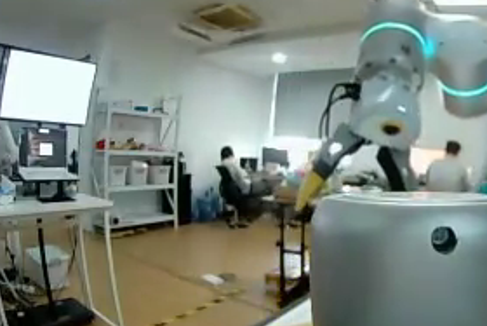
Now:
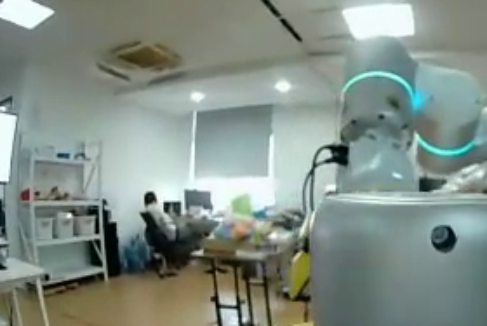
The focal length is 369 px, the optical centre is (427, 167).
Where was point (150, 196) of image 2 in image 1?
[227, 150]
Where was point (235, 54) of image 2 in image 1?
[317, 18]
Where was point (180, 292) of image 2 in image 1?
[248, 241]
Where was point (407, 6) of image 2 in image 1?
out of view
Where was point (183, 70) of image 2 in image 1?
[264, 31]
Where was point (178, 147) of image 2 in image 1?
[258, 106]
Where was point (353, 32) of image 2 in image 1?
out of view
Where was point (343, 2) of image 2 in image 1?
out of view
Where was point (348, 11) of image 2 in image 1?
out of view
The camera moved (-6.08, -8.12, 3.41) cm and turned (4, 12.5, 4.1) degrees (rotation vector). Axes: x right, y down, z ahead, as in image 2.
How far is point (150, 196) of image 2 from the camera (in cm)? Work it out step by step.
Match in image 1: (227, 150)
Lens distortion: too large to triangulate
Estimated depth ≈ 413.5 cm
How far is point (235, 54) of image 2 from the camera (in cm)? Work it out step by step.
Match in image 1: (317, 18)
Lens distortion: too large to triangulate
Estimated depth ≈ 356.7 cm
